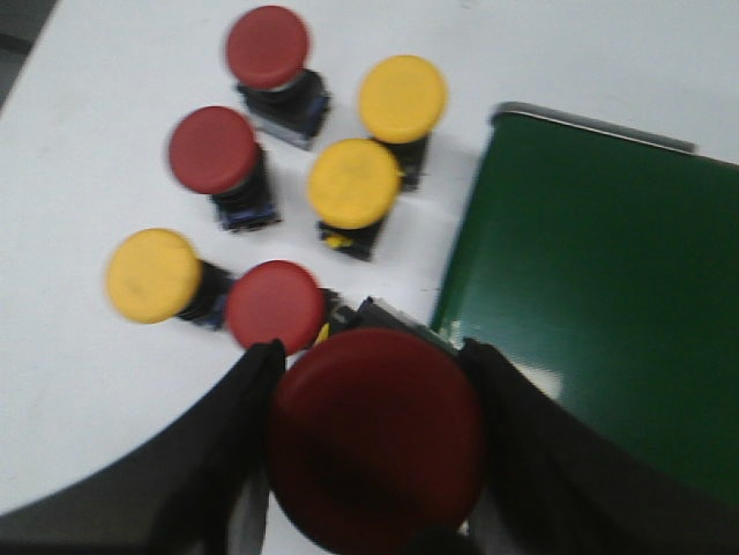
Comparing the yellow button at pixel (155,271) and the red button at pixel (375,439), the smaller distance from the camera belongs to the red button.
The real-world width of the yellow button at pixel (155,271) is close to 4 centimetres.
